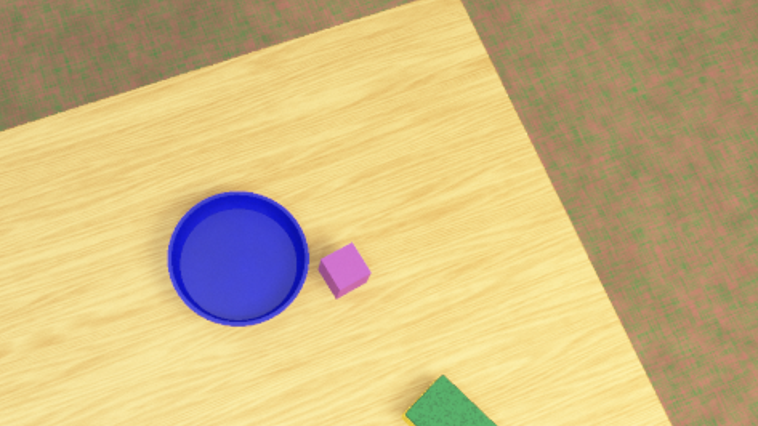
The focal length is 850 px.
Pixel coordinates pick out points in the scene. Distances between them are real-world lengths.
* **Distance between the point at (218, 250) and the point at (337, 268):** 13.0 cm
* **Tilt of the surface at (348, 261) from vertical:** 90 degrees
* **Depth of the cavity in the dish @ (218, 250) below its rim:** 2.2 cm
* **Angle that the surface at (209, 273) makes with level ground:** 0 degrees
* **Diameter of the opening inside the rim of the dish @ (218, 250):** 13.8 cm
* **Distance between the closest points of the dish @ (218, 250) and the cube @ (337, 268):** 1.2 cm
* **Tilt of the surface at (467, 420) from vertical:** 90 degrees
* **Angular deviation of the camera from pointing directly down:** 22 degrees
